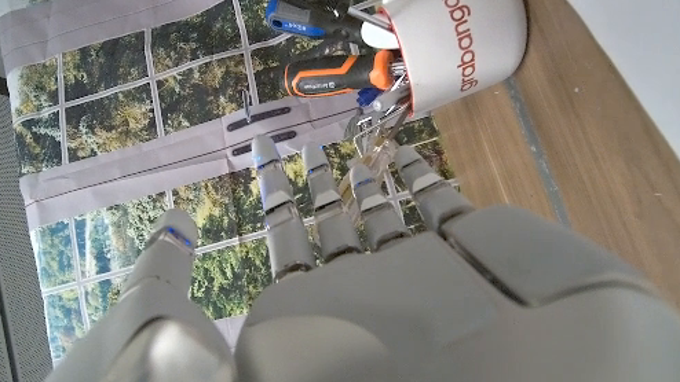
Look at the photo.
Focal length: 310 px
the white mug at pixel (454, 35) camera distance: 0.228 m
point (387, 76) camera distance: 0.277 m
point (624, 111) camera distance: 0.188 m
point (226, 290) camera distance: 0.530 m
